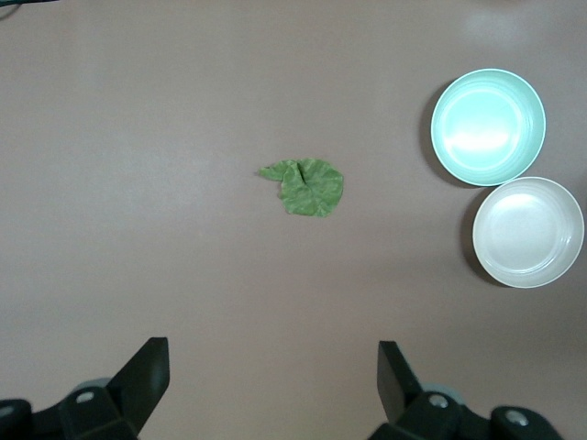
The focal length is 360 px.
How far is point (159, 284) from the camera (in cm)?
65.1
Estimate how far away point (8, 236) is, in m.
0.642
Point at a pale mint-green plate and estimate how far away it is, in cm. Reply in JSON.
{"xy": [488, 128], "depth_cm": 62.6}
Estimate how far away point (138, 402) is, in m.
0.123
